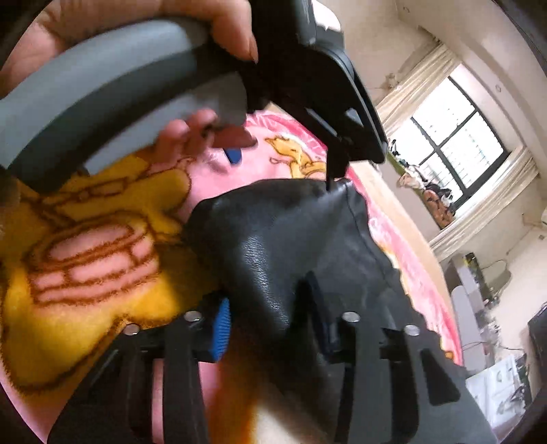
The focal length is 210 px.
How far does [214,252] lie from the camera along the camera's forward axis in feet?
0.342

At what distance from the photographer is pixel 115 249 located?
0.092m

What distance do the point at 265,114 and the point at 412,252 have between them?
60.8 centimetres

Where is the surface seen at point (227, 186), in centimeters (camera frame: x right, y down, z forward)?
(-4.5, -3.9, 20.8)

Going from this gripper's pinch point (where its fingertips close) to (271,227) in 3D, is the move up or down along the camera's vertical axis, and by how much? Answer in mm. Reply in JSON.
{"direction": "up", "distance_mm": 35}

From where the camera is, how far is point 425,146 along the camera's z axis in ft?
8.025

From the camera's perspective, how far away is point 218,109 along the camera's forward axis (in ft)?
0.299

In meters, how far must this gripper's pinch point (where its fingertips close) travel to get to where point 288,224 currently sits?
0.037

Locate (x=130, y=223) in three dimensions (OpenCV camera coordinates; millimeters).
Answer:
(-87, 0, 107)

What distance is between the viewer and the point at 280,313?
9.7cm

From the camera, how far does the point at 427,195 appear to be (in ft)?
7.026

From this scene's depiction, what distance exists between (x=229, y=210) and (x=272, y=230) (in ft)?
0.089

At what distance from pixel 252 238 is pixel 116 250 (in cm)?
7.8

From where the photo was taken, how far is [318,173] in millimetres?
411

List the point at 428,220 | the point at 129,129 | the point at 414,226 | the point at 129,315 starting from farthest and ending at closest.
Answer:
the point at 428,220, the point at 414,226, the point at 129,315, the point at 129,129

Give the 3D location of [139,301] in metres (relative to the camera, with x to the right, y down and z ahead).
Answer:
(-0.069, 0.040, 0.089)

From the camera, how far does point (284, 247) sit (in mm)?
122

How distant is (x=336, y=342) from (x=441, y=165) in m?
3.634

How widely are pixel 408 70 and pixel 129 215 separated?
3.189 m

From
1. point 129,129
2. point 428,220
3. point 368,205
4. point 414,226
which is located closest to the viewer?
point 129,129

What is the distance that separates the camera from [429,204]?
213.7 cm

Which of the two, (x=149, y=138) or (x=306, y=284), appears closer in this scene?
(x=149, y=138)

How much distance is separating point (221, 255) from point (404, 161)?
2991 millimetres

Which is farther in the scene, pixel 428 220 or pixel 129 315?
pixel 428 220

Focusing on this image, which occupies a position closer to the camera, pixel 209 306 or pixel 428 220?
pixel 209 306

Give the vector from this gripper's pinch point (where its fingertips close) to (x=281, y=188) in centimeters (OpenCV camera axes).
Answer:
(0.6, -6.2, 2.0)

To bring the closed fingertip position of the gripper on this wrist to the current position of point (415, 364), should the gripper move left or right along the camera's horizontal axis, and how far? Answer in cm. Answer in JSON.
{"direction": "right", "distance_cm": 4.6}
